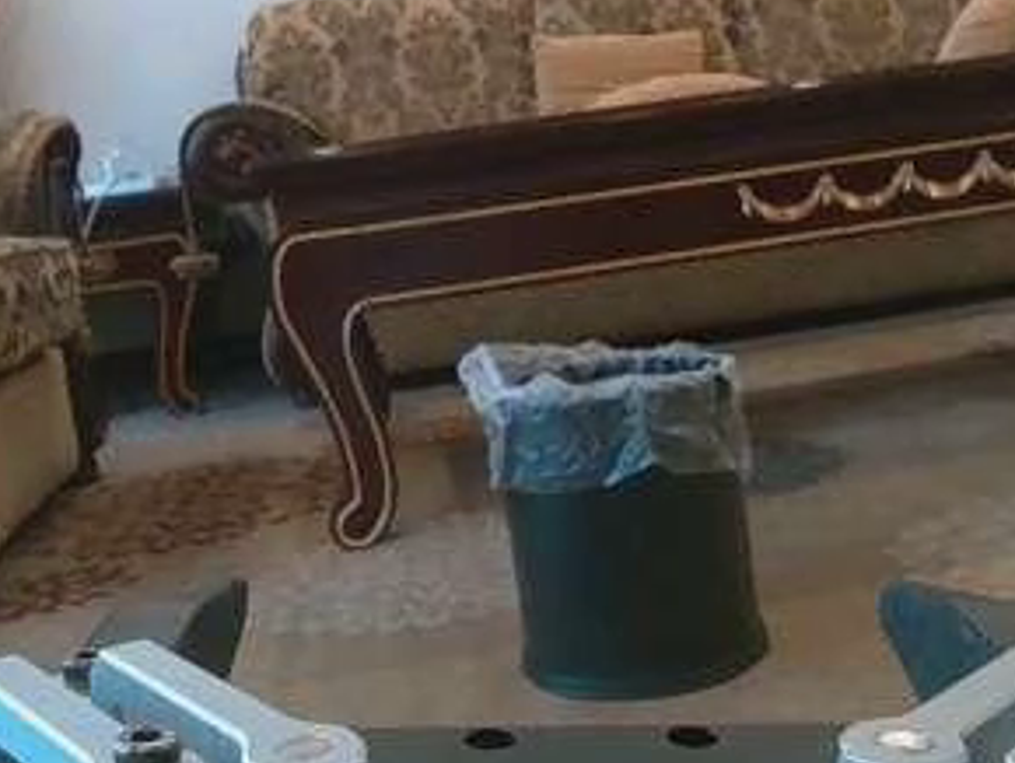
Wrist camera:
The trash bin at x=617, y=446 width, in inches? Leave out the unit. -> 8.0
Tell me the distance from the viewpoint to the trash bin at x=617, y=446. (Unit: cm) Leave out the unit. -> 113.4
